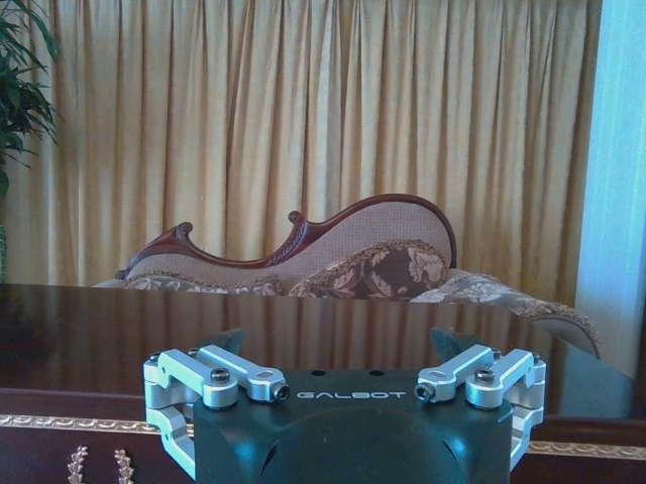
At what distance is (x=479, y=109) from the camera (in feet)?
8.113

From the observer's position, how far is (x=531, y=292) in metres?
2.544

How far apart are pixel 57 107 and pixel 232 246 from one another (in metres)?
1.391

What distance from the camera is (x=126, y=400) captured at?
390 millimetres

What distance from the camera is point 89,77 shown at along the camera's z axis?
7.991ft

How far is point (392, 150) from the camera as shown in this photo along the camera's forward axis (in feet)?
8.239

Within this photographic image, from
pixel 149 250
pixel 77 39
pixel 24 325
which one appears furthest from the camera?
pixel 77 39

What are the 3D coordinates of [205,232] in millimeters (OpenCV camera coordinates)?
(-723, -73, 2523)

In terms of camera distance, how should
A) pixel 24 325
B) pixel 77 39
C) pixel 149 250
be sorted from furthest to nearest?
1. pixel 77 39
2. pixel 149 250
3. pixel 24 325

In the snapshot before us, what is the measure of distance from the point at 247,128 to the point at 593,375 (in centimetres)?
234.5

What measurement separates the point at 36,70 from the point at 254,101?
134.0 cm

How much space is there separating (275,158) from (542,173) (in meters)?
1.719

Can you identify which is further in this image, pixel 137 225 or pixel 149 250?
pixel 137 225

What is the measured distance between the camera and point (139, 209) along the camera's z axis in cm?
252.2

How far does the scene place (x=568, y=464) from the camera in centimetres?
38.3

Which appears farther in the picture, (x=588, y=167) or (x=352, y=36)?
(x=352, y=36)

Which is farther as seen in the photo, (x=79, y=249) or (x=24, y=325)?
(x=79, y=249)

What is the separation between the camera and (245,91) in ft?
8.109

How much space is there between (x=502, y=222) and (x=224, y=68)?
6.571 ft

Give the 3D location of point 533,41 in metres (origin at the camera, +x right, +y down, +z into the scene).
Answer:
(1.338, -1.262, 2.443)

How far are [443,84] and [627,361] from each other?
1.790 m

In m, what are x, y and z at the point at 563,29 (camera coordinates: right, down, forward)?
(1.529, -1.339, 2.447)

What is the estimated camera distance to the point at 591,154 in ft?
6.693
